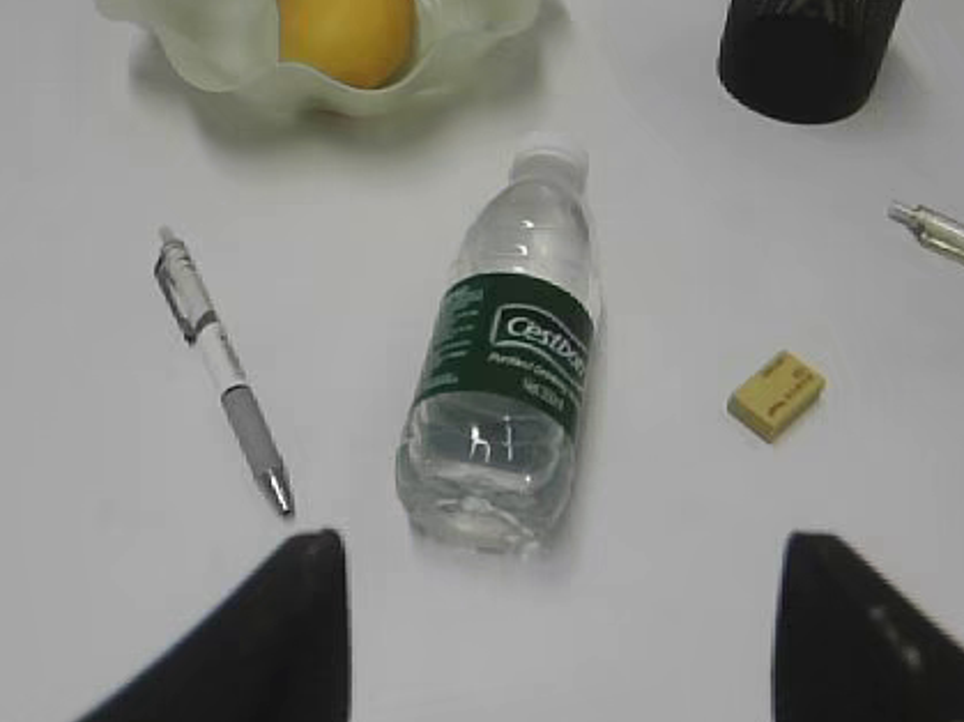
### How far would I have to move to get from the grey pen at (178, 277) to the bottle at (484, 461) in a straight line, in millimeters? Leave out the unit.
174

### i wonder if the bottle at (484, 461) is wider than 84mm
Return a boolean.
false

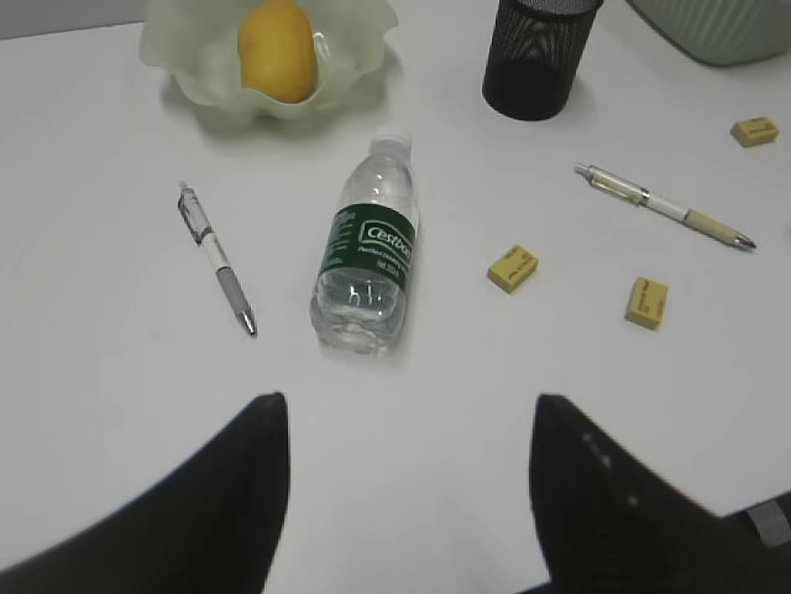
### How far would I have to move to get from the bottle at (359, 303) to the grey pen at (190, 209) in a straight line, in millimeters? Leave out the unit.
172

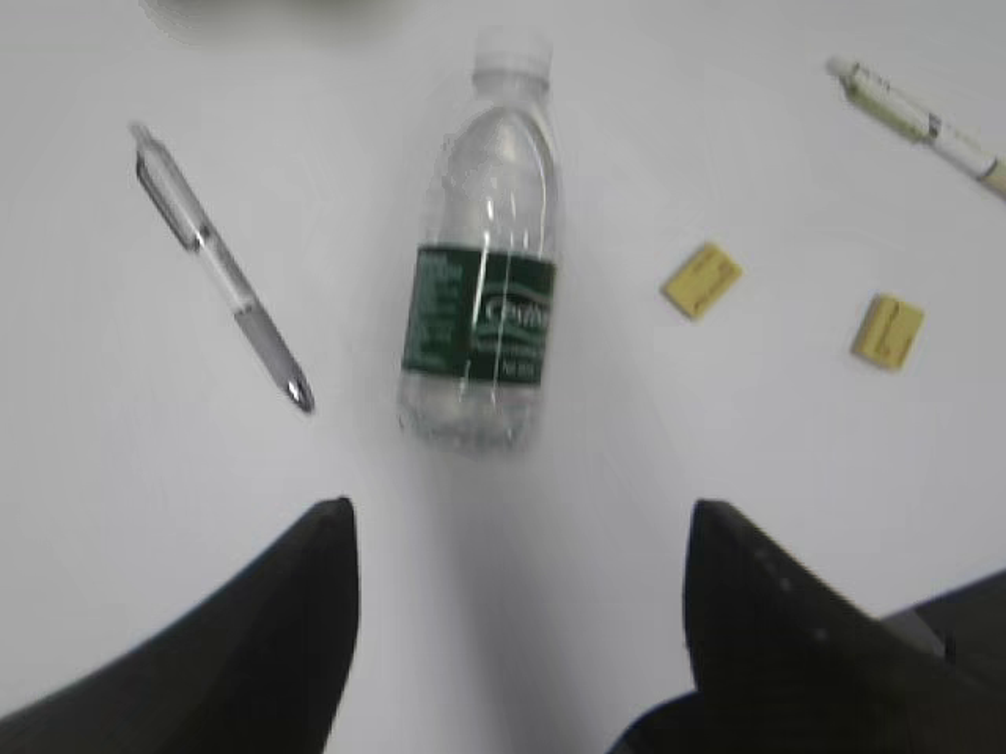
### How far would I have to move to get from the grey pen at (159, 173) to the bottle at (469, 391) in a straight line, in millimeters? Leave out the unit.
164

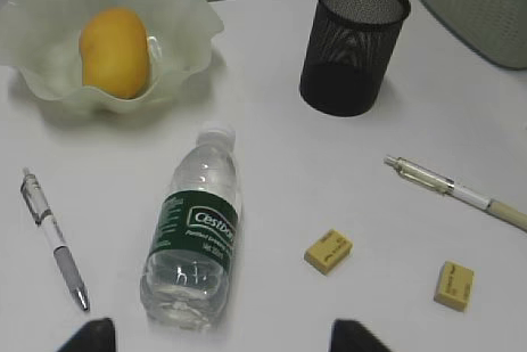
### How far would I have to move to get from the grey pen at (32, 193) to the bottle at (183, 284) in a straight line, in millimeters? Leave out the unit.
173

